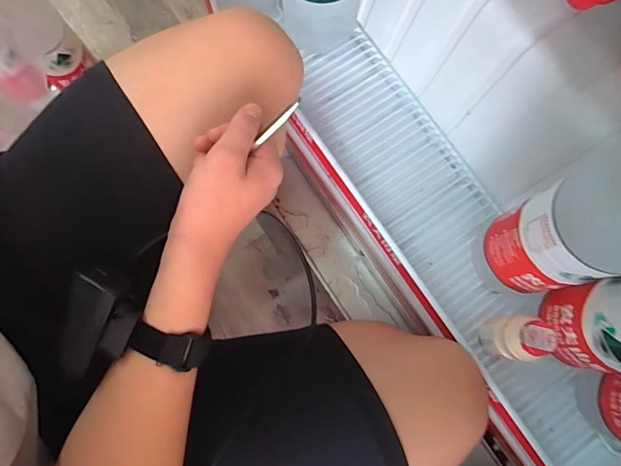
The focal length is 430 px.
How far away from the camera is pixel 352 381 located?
0.382 m

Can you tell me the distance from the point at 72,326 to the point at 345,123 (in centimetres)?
36.2

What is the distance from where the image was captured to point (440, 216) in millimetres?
501

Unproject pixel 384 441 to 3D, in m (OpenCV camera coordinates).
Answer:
(0.063, 0.176, 0.360)

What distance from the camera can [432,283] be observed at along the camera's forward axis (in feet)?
1.551

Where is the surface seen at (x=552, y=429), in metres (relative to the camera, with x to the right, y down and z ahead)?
(0.260, 0.211, 0.456)

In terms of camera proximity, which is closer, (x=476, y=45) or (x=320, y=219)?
(x=476, y=45)

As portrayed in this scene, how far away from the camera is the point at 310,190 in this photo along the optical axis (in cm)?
58.1

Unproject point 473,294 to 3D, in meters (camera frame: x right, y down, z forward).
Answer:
(0.183, 0.069, 0.477)

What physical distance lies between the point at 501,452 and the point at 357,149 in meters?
0.405

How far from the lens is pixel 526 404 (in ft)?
1.505

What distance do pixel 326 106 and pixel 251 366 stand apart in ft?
1.025

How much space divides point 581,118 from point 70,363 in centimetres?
45.4

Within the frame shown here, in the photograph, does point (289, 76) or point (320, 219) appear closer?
point (289, 76)

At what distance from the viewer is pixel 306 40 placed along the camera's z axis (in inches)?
20.82

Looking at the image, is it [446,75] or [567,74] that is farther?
[446,75]

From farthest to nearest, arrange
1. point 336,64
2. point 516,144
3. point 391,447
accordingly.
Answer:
point 336,64 → point 516,144 → point 391,447

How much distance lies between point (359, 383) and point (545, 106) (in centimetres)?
30.9

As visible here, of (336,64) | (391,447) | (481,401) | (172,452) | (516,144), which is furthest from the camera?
(336,64)

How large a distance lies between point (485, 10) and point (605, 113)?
14.2cm

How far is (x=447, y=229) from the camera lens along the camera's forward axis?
0.497 m

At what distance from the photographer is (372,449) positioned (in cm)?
35.8

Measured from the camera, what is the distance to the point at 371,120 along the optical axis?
0.521 meters
